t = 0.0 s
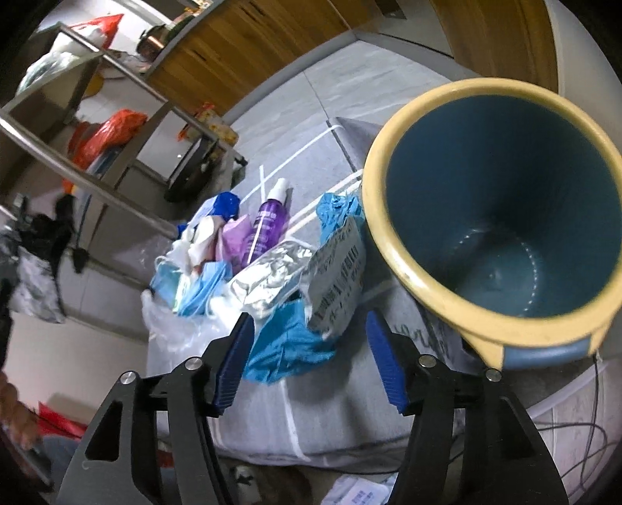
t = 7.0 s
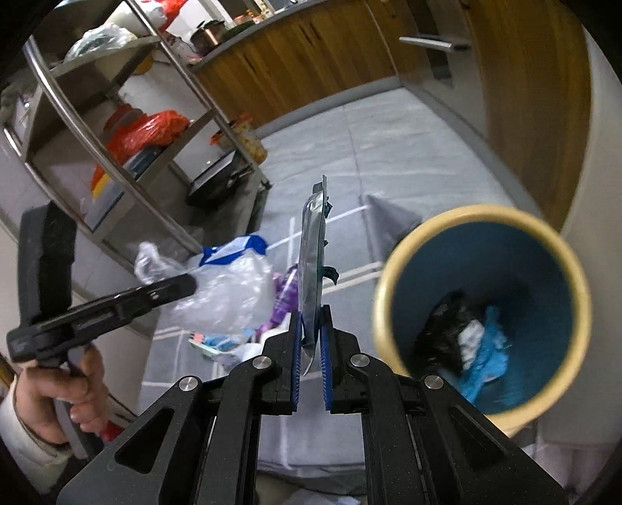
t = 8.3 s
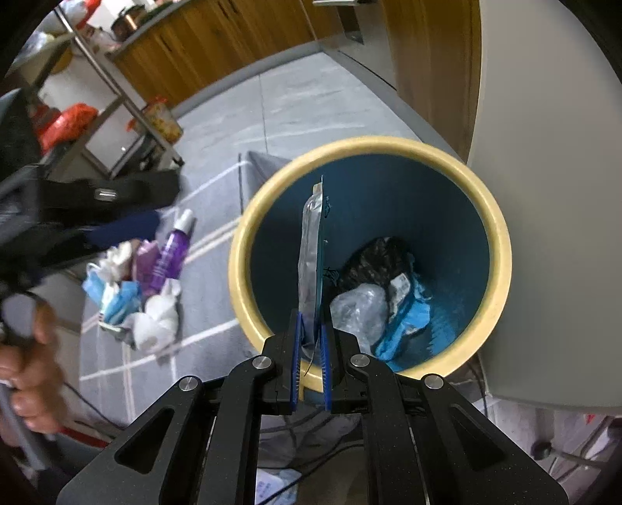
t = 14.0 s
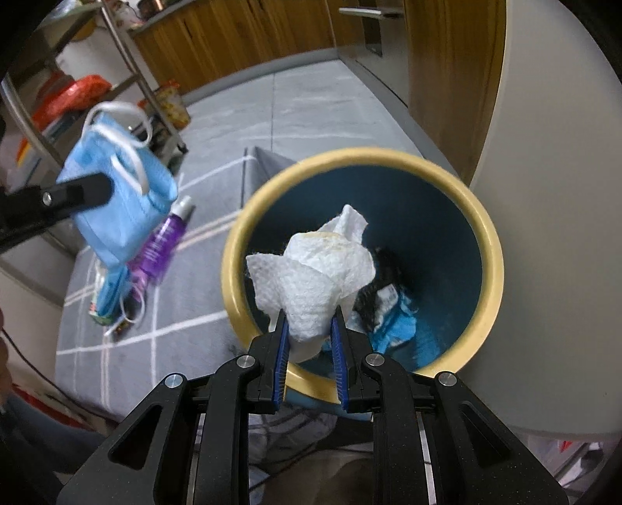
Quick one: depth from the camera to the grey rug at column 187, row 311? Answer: 237 millimeters
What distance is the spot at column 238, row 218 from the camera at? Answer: 238 millimeters
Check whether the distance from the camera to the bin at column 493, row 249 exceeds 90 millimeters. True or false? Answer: true
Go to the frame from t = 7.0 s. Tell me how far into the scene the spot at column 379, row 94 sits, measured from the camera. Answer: 1270 millimeters
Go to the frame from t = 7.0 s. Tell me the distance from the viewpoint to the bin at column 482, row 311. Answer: 331 millimeters
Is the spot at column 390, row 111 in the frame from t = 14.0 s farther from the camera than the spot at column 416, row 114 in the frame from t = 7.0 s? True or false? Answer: false
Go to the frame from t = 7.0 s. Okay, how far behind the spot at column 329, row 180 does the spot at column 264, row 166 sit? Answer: 377 millimeters
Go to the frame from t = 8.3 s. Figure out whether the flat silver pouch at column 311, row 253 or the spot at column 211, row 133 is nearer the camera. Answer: the flat silver pouch at column 311, row 253
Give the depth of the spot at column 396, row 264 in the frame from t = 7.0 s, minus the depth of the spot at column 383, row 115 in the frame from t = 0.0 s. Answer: -348 millimeters
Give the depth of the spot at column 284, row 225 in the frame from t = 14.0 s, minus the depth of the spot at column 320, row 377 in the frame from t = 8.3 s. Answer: 127 millimeters
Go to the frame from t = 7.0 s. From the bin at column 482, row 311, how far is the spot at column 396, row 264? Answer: 229 millimeters
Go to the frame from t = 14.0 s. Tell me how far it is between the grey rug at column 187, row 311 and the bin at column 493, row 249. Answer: 315 millimeters
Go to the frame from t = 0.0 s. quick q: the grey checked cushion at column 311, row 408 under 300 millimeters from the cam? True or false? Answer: true
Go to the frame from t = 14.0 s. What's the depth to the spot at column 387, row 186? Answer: 270 millimeters
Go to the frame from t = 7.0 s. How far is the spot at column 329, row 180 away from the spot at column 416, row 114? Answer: 601 millimeters
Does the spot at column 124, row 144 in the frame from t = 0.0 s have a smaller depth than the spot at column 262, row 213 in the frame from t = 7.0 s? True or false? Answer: true
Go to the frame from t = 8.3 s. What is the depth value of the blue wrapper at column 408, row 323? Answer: 362 millimeters
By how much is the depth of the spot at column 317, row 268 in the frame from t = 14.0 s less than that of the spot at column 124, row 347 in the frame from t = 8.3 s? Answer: 150 millimeters
